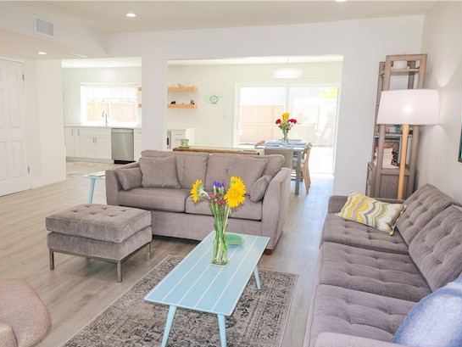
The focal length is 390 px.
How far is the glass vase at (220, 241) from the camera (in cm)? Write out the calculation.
Edge pixels: (222, 218), (219, 265)
Real span ≈ 30.3 cm
Span in pixels = √((222 - 219)² + (265 - 218)²) = 47 px
Distance from the camera = focal length · real span / span in pixels = 390 · 30.3 / 47 = 251.4 cm
